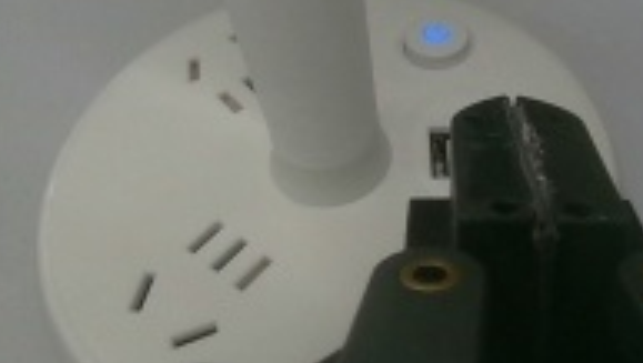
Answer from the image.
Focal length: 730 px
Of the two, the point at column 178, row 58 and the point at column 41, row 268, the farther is the point at column 178, row 58.
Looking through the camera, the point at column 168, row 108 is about 16 centimetres away.
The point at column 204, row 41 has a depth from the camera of 17 centimetres.
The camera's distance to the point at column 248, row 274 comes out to 14 centimetres.
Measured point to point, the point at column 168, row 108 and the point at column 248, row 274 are 5 centimetres apart.
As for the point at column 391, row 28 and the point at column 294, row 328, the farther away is the point at column 391, row 28.
